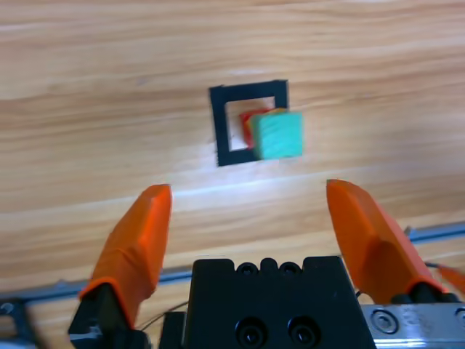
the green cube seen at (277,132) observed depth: 30 cm
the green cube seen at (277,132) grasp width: 5 cm
